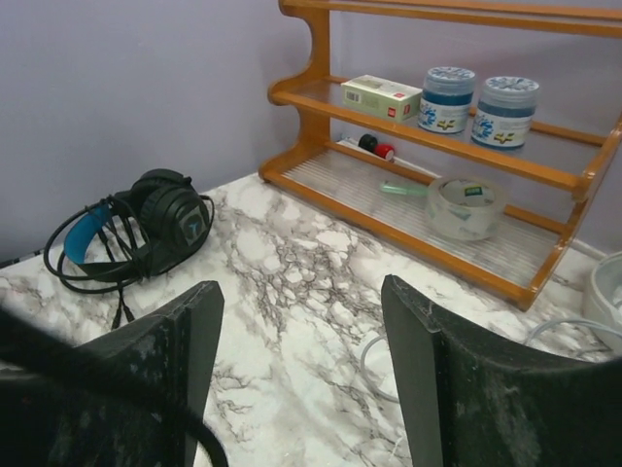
How far past the fingertips, in the pointing direction, is the black headphones at pixel <173, 218>? Give it in millimeters. Roughly is fine.
approximately 265 millimeters
What's the approach-axis offset to the tape roll at pixel <465, 208> from the fingertips? Give it in millimeters. Roughly is fine.
approximately 289 millimeters
What left-right shift would put the TCP in line with the black headphones at pixel <173, 218>? Give it in millimeters. Roughly is fine.
left 180 millimeters
Determine the left-right offset of the tape roll at pixel <465, 208> from the fingertips. Give it in millimeters. Roughly is fine.
right 218 millimeters
